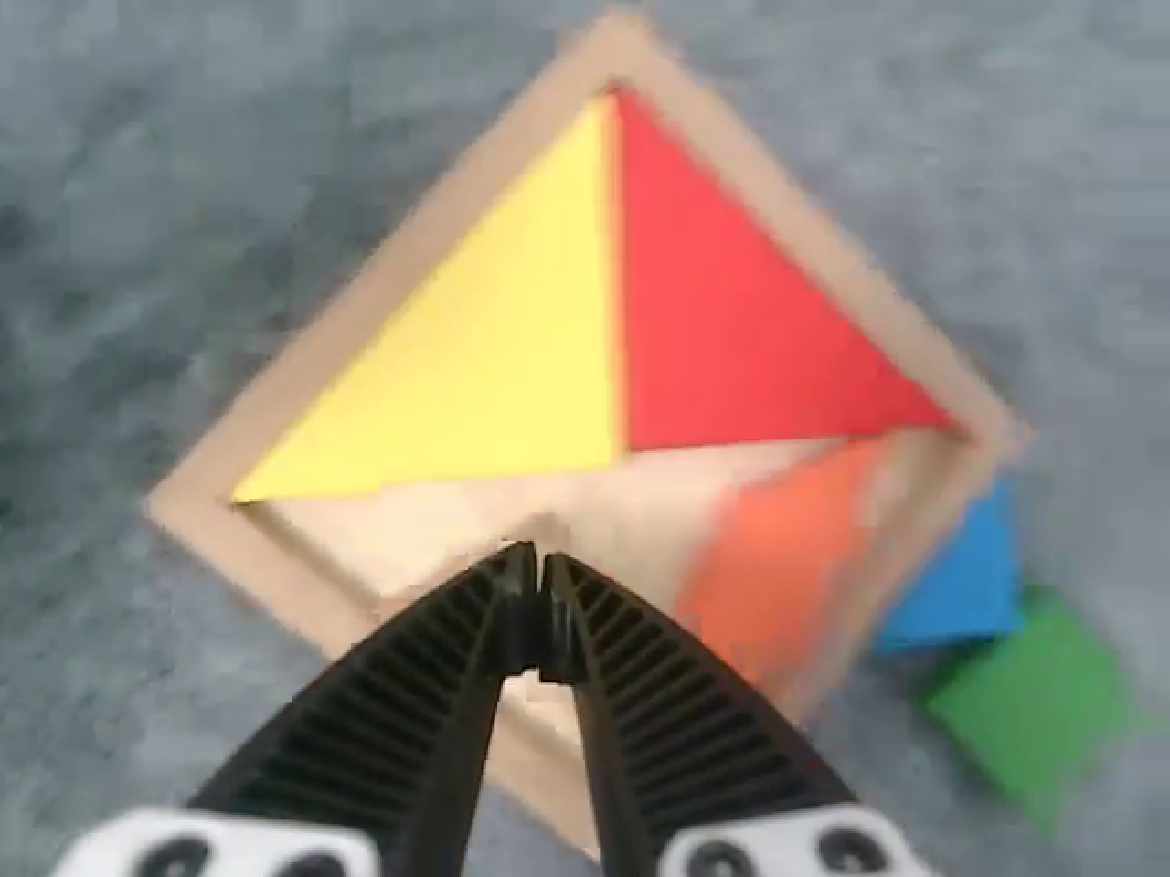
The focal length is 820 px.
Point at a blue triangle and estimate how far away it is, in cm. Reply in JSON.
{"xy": [964, 598], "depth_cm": 16.8}
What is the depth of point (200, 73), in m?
0.146
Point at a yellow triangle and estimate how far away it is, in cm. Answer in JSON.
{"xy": [485, 379], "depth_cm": 14.8}
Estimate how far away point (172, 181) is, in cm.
14.6
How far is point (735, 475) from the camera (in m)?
0.163
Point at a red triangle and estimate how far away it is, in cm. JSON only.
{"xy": [741, 355], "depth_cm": 15.5}
